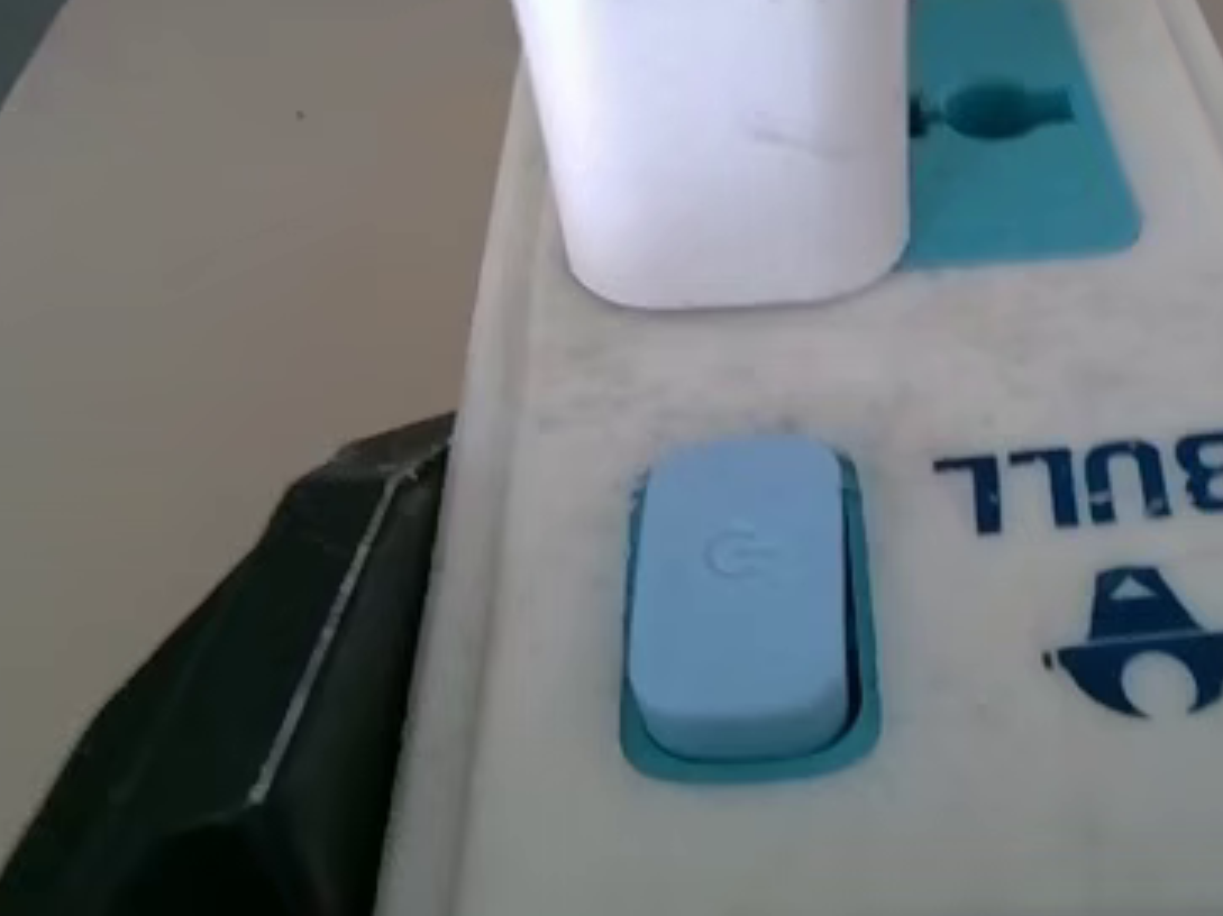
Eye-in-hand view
Input: If you tore the picture into two strips with a vertical tear separating the switch near 736,577 from the power strip near 1180,688, which strip would the switch near 736,577 be on, the left or right strip?
Output: left
Input: A vertical partition drawn in the image halfway between the power strip near 1180,688 and the switch near 736,577 splits the picture in two. Which part holds the switch near 736,577: left or right?
Output: left
